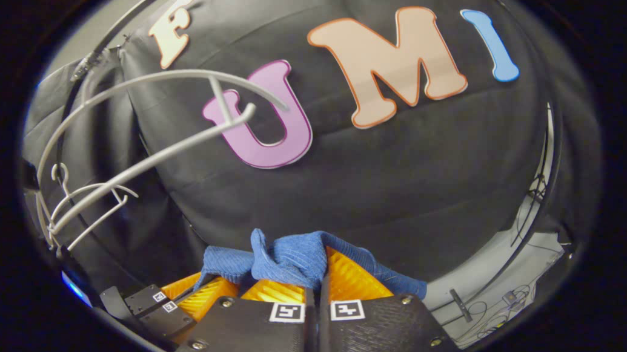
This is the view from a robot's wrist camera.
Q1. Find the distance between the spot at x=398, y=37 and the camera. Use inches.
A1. Around 11.6 inches.

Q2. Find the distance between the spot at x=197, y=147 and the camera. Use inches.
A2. Around 19.4 inches.

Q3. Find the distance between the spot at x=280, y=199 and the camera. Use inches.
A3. Around 22.0 inches.

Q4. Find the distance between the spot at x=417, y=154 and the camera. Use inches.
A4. Around 17.3 inches.

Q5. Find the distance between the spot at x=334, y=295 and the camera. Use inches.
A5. Around 3.3 inches.

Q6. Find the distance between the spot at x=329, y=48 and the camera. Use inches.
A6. Around 13.1 inches.

